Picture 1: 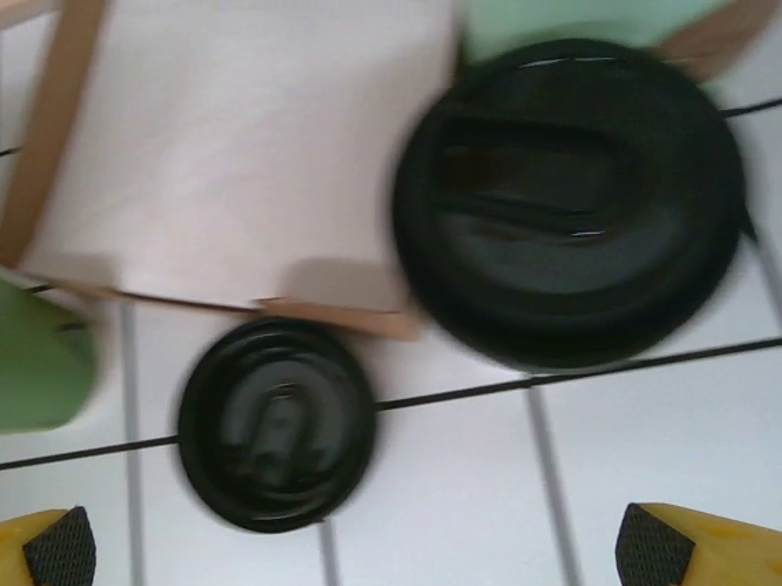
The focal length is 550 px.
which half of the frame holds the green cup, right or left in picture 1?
Left
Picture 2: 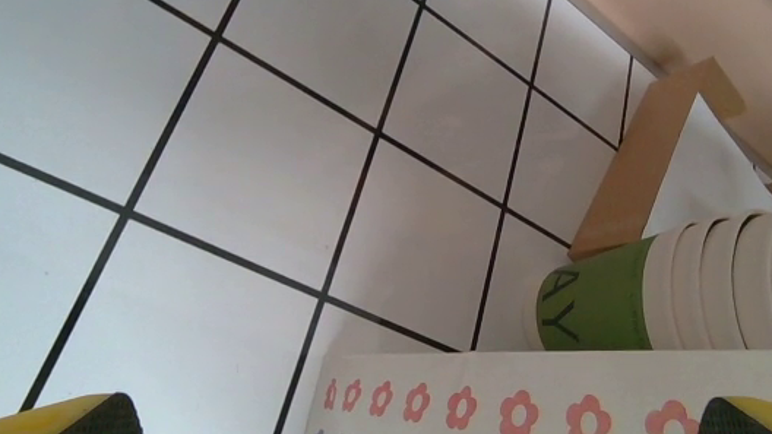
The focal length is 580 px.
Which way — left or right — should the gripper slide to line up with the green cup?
Right
